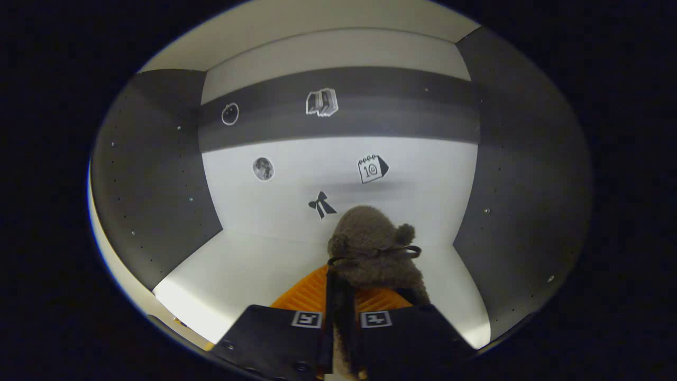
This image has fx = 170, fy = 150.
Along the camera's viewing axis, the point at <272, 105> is 8.0 inches out.
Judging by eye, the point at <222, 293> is 6.0 inches from the camera.
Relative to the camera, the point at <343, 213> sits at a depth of 10.0 inches.
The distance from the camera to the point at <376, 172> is 8.8 inches.
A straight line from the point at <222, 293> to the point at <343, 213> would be 9.2 inches long.
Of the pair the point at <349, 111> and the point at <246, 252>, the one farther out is the point at <246, 252>.
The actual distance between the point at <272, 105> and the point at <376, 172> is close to 7.4 inches.
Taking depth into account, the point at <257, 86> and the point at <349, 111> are 6.2 inches apart.
